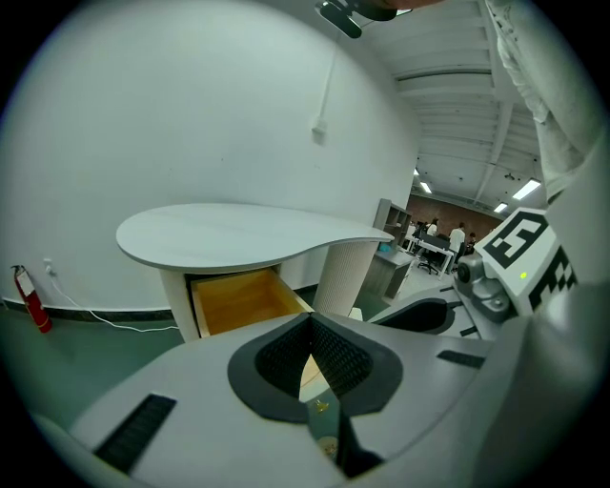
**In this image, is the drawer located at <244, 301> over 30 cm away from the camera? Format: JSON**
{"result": true}

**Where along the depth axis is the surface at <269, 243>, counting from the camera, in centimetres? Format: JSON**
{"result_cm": 28.0}

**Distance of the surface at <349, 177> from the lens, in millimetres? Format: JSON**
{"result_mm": 1076}

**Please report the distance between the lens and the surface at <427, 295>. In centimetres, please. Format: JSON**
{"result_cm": 12.4}

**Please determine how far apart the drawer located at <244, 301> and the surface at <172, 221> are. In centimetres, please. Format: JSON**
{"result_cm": 29.4}

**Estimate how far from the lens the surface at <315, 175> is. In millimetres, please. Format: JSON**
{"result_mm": 907}

